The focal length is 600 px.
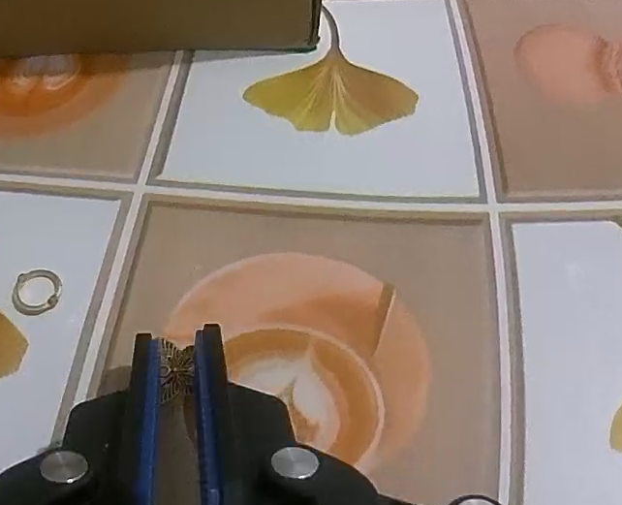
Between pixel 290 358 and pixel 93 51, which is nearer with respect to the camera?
pixel 290 358

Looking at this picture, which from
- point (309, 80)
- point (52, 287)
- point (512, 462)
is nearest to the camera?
point (512, 462)

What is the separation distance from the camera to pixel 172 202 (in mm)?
166

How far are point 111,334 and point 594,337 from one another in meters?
0.124

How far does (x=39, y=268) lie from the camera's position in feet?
0.496

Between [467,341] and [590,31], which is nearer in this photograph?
[467,341]

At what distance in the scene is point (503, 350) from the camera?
5.65 inches

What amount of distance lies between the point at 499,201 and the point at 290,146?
2.53 inches

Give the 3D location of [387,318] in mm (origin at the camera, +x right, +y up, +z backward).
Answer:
(19, -16, -149)

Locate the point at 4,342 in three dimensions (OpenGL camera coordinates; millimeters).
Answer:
(-79, -25, -140)

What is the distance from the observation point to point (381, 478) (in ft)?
0.422

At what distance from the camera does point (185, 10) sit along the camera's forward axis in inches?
7.42

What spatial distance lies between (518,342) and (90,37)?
0.172 meters

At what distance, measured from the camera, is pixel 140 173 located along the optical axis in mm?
171

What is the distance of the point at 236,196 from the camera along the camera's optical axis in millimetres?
168

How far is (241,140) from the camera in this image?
0.179 metres

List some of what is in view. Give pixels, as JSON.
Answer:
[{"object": "pinched charm", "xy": [175, 366]}]

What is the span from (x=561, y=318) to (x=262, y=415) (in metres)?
0.089
